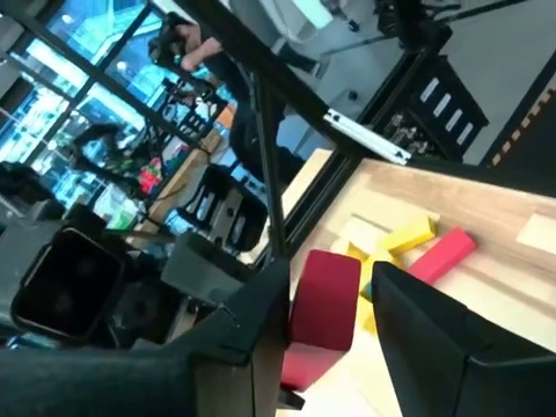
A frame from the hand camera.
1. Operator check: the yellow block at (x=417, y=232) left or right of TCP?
right
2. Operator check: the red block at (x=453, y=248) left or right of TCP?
right
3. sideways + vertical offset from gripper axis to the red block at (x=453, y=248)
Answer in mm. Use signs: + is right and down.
153, 117
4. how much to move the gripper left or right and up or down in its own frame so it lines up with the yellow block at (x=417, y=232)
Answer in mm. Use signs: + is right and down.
131, 120
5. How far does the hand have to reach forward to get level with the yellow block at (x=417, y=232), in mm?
317
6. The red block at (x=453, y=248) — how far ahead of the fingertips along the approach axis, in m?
0.265
